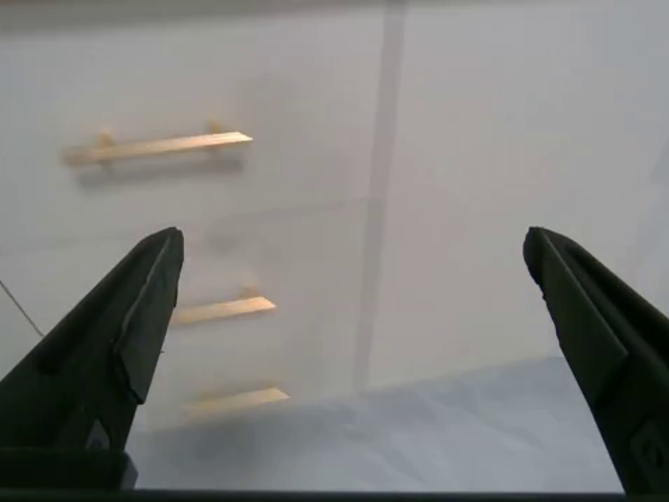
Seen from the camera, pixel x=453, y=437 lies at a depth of 881 millimeters.
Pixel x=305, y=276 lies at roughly 568 millimeters from the camera.
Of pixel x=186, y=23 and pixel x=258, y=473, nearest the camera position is pixel x=186, y=23.
